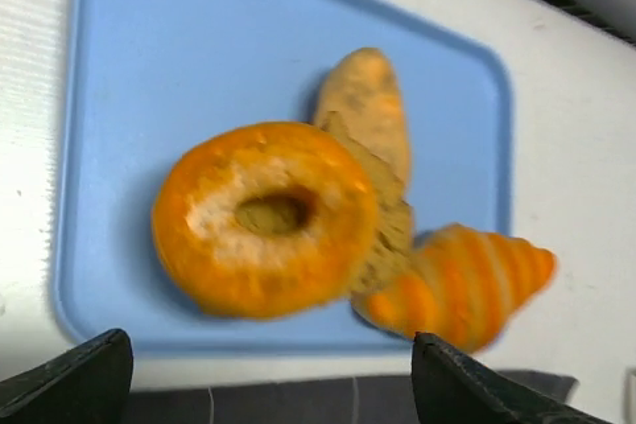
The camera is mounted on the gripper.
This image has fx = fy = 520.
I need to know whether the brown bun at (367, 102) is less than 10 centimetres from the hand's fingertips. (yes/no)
no
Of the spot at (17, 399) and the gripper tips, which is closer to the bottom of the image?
the spot at (17, 399)
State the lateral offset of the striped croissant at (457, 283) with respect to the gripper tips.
4 inches right
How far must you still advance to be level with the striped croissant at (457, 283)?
4 inches
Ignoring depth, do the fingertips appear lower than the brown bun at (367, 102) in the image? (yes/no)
yes
